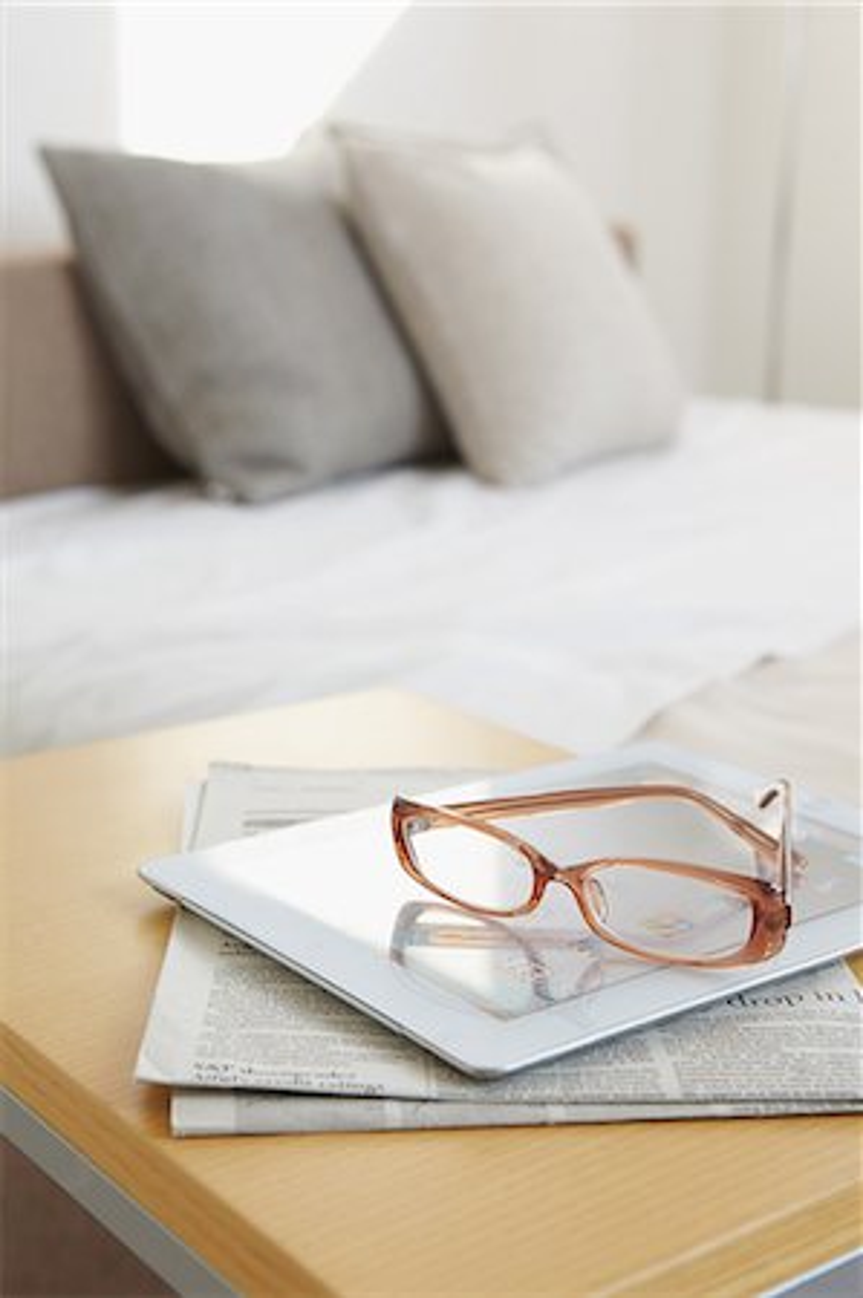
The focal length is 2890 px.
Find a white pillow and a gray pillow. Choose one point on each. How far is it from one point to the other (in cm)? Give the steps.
White pillow: at (515, 304), depth ≈ 343.4 cm
Gray pillow: at (243, 321), depth ≈ 323.8 cm
Difference across the image ≈ 31.2 cm
Depth difference = 343.4 − 323.8 = 19.6 cm
Distance = √(difference across the image² + depth difference²) = √(31.2² + 19.6²) = 36.8 cm
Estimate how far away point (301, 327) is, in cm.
329.8
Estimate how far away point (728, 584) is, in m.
2.730
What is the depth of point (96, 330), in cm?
332.5
